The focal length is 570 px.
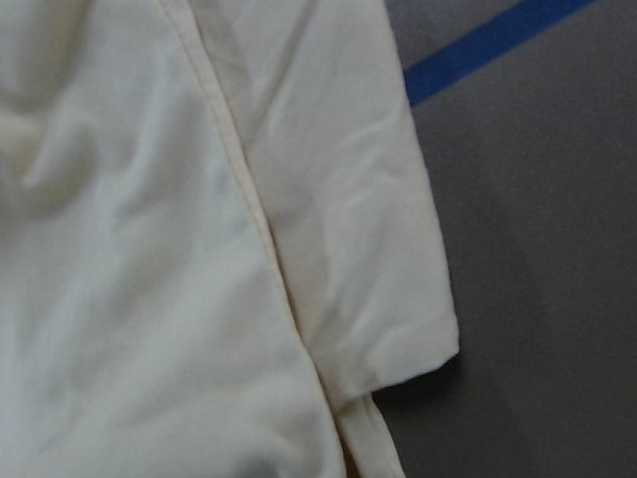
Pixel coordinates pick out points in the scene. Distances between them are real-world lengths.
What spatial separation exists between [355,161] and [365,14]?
0.041 m

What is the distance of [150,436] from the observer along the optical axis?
0.524 ft

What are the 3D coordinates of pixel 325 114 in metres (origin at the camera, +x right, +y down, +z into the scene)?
(0.002, -0.036, 0.162)

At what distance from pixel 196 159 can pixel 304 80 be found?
39 mm

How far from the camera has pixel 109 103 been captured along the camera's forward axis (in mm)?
168

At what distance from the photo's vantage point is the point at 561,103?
15.3 cm

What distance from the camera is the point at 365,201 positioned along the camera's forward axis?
15.7cm

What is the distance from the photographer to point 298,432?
0.152m

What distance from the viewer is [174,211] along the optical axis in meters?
0.167

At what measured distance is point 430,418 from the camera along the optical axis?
0.161 m

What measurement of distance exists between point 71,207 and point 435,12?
12.4cm

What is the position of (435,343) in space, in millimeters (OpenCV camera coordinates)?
(30, 27, 149)

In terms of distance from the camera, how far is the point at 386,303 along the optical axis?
0.153 meters

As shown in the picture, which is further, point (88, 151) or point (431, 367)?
point (88, 151)

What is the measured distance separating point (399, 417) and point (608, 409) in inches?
2.15

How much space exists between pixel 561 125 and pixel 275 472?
12.0 cm

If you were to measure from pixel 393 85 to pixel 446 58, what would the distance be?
0.71 inches

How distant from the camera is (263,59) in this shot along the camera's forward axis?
165 millimetres

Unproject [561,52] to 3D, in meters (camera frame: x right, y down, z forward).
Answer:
(0.065, -0.050, 0.153)
